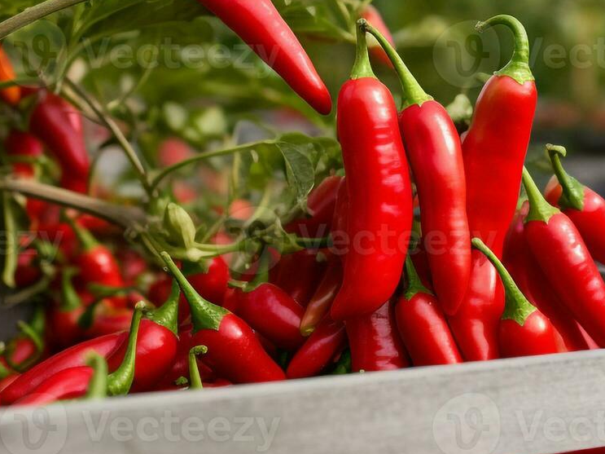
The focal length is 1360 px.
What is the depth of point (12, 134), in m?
0.700
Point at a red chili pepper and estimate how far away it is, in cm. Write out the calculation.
Pixel: (370, 190)
Edge pixels: (361, 19), (370, 313)
Span in the image = sqrt((370 - 361)**2 + (313 - 19)**2) = 294 px
Physical span ~ 11.0 cm
Depth = focal length * physical span / span in the image = 1360 * 11.0 / 294 = 50.9 cm
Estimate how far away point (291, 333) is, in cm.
54.1
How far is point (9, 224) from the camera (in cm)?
64.0
